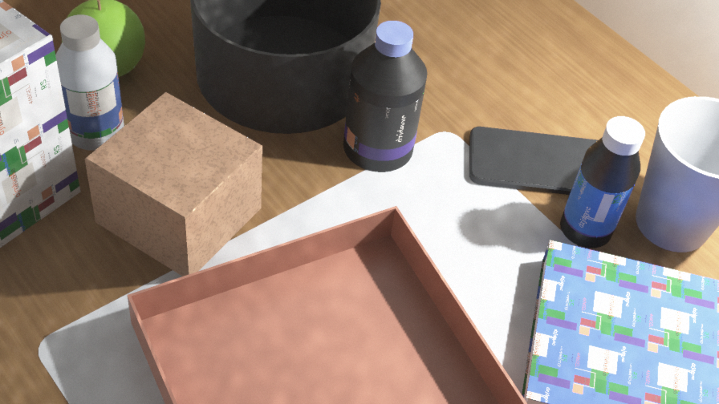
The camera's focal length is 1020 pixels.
Need depth of the cup @ (x=679, y=186) from the camera.
811 mm.
Report the depth value at the surface at (x=537, y=111).
975 mm.
Tell me how far into the scene the bottle @ (x=88, y=83) sits, measured from the camera.
835 mm.
